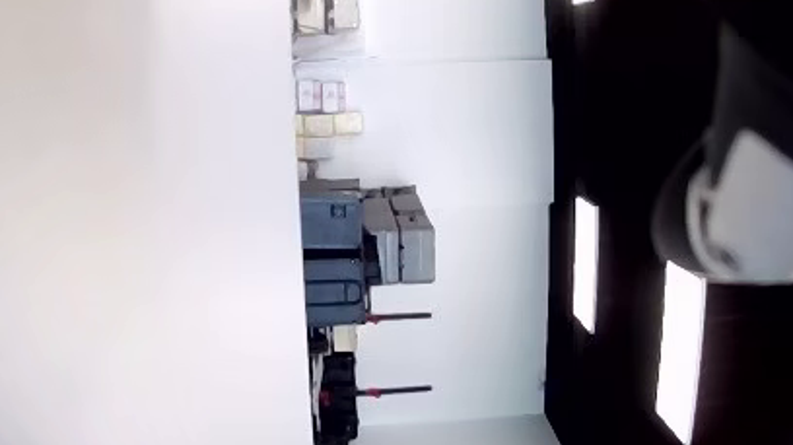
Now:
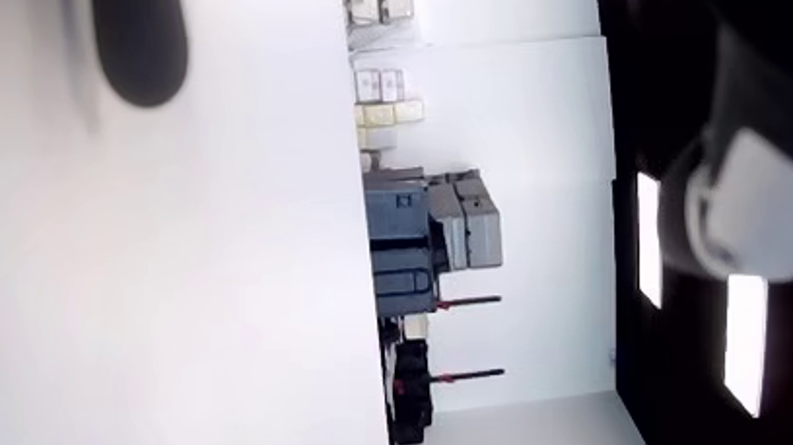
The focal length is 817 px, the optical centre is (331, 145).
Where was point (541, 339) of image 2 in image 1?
[470, 359]
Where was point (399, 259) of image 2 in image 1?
[331, 269]
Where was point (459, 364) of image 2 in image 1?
[387, 379]
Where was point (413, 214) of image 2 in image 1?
[346, 225]
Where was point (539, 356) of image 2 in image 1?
[467, 375]
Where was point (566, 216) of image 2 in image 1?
[502, 237]
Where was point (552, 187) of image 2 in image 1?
[489, 207]
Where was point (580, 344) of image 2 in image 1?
[510, 366]
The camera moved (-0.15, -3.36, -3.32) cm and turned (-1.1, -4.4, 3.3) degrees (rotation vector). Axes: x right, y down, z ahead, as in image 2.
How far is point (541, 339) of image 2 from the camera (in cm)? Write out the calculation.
Match in image 1: (470, 359)
Lens distortion: too large to triangulate
Estimated depth: about 457.8 cm
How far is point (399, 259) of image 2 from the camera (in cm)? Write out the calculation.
Match in image 1: (331, 269)
Lens distortion: small
With the camera's turn undone = (331, 269) rotated by (1.1, 4.4, -3.3) degrees = (400, 251)
Disparity in y = 251 - 259 = -8 px, too small to triangulate
Estimated depth: about 349.8 cm
